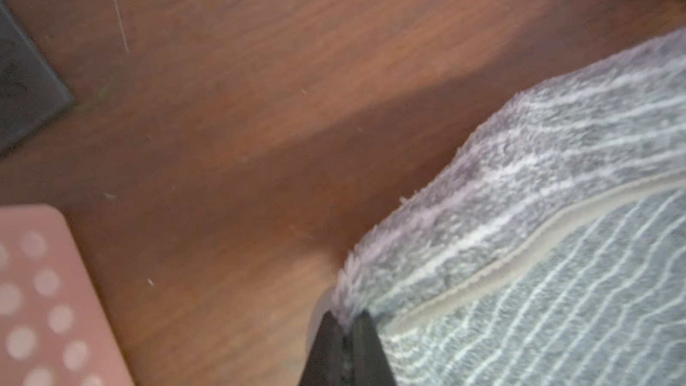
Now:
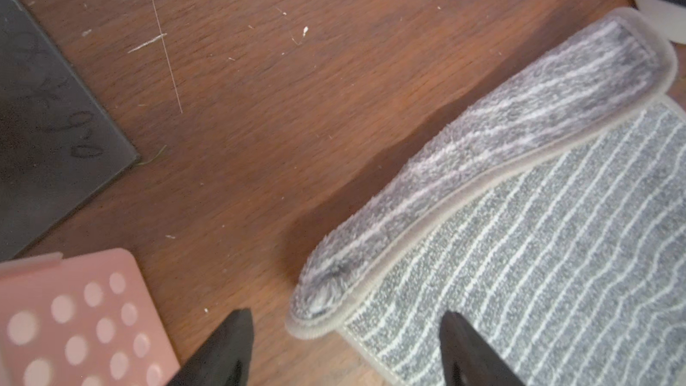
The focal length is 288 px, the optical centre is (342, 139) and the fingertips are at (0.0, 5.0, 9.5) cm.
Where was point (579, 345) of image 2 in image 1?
[574, 353]
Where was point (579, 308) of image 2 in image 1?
[579, 313]
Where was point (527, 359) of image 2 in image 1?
[517, 363]
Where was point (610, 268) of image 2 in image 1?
[617, 272]
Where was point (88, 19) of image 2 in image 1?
out of view
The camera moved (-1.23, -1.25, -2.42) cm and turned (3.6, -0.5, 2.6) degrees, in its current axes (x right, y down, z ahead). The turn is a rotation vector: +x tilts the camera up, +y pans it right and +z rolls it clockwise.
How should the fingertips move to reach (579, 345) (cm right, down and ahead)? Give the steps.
In image 1: (574, 353)
Lens distortion: small, but non-square pixels can throw off triangulation
Estimated depth: about 17.6 cm
Right of the camera: about 14.6 cm
Down from the camera: about 11.8 cm
From the fingertips = (right, down, depth) - fingertips = (14.6, 11.8, 17.6) - (0.0, 5.0, 9.5) = (14.6, 6.8, 8.1) cm
Between the fingers? no
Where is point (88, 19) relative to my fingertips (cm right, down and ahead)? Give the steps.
In image 1: out of view, so can't triangulate
Estimated depth: about 17.1 cm
Right of the camera: about -15.1 cm
Down from the camera: about -6.7 cm
From the fingertips = (right, down, depth) - fingertips = (-15.1, -6.7, 17.1) - (0.0, 5.0, 9.5) = (-15.1, -11.7, 7.6) cm
Between the fingers? no
